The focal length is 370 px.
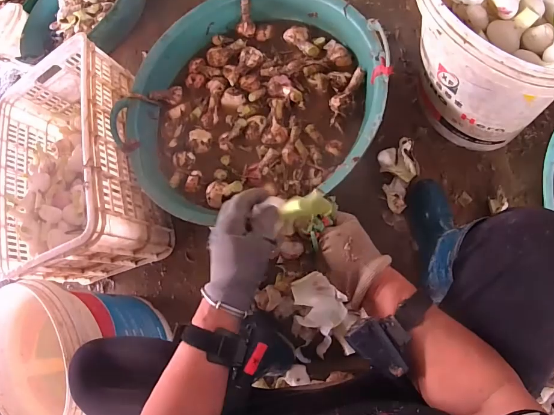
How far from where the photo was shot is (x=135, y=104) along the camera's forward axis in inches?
30.08

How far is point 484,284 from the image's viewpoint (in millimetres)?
316

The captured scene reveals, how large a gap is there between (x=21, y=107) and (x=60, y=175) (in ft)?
0.935

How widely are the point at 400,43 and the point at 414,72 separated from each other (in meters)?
0.084

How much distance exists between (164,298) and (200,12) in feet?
2.215

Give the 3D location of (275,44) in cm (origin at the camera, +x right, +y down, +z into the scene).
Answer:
(0.2, -36.1, 76.3)

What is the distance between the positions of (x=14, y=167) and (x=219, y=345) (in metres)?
0.788

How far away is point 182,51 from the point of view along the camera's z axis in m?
0.787

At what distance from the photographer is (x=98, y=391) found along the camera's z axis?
39.3 cm

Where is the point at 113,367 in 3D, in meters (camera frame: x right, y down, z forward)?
(-0.206, 0.202, 0.407)

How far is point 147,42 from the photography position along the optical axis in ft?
3.342

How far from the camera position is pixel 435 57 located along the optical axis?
0.524m

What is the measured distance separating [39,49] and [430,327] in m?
1.323

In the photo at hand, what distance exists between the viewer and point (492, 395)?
26.4 centimetres

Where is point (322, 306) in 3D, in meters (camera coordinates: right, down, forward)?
(0.080, 0.171, 0.628)

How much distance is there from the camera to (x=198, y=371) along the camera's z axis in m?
0.333

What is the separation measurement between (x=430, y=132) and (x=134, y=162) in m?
0.631

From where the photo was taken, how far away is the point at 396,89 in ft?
2.499
